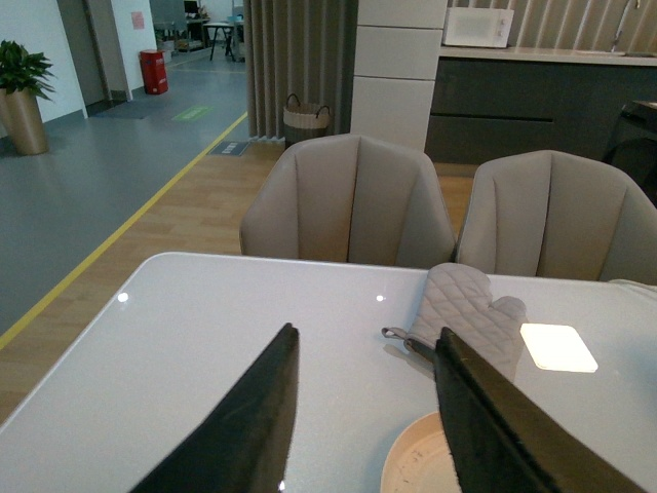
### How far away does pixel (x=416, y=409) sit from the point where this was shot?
Estimated at 494 mm.

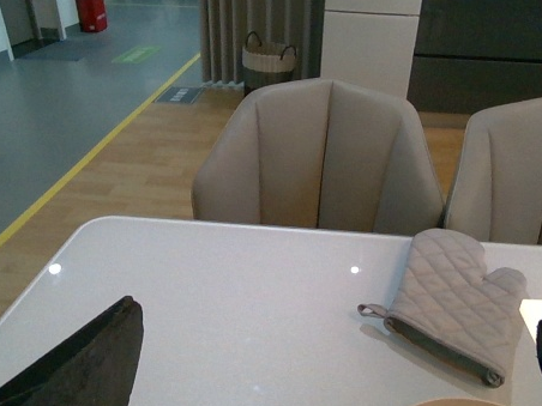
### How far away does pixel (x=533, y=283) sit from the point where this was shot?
Estimated at 649 mm.

